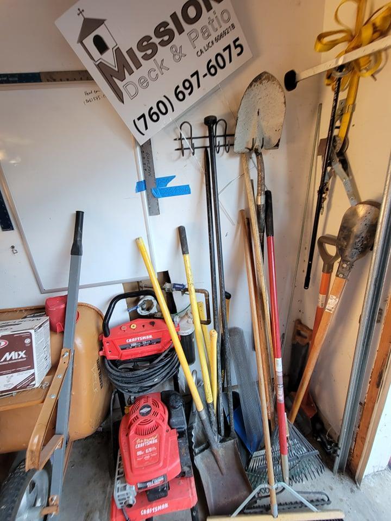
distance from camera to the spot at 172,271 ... 1.35 m
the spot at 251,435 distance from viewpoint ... 1.32 m
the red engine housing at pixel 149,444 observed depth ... 1.08 m
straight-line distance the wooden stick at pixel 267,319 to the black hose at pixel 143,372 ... 0.59 m
